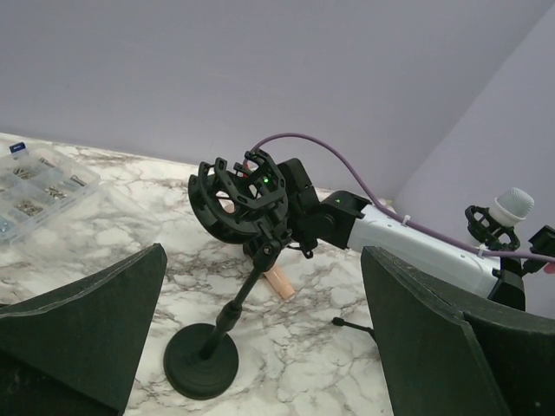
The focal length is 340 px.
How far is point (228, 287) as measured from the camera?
61.6 cm

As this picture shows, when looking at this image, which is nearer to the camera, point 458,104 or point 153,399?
point 153,399

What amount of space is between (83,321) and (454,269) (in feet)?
1.42

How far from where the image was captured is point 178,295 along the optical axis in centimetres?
56.1

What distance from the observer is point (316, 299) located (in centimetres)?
68.6

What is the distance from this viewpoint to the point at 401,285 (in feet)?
0.33

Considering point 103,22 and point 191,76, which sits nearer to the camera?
point 103,22

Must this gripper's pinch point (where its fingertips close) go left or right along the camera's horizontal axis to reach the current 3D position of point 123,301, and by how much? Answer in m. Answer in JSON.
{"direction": "left", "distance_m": 0.044}

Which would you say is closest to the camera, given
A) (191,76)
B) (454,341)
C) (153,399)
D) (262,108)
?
(454,341)

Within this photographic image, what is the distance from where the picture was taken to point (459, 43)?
0.82 m

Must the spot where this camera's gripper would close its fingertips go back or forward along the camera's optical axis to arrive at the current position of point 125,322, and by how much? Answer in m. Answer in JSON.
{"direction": "back", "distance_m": 0.040}

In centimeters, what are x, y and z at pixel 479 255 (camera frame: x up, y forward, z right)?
(-5.5, 42.9, 25.5)

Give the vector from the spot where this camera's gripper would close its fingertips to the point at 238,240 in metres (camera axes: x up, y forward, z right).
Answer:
(-0.009, 0.180, -0.033)

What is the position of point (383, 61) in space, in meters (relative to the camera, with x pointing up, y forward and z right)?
(0.355, 0.792, 0.244)

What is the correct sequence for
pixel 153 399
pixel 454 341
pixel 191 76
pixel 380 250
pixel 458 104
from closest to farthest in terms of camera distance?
pixel 454 341 < pixel 380 250 < pixel 153 399 < pixel 191 76 < pixel 458 104

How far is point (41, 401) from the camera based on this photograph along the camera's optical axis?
0.07m

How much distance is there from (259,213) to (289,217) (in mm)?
181

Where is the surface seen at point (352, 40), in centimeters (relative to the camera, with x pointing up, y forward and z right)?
(37.4, 73.5, 15.8)

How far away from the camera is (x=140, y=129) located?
2.439ft

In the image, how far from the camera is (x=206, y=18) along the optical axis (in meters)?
0.63

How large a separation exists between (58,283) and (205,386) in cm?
25.9

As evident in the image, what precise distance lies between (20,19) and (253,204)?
559 millimetres

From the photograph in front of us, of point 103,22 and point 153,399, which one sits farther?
point 103,22

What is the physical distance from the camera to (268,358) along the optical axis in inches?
21.51

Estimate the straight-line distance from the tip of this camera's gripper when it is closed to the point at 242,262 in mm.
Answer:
537

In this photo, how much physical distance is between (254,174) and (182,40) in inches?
16.80
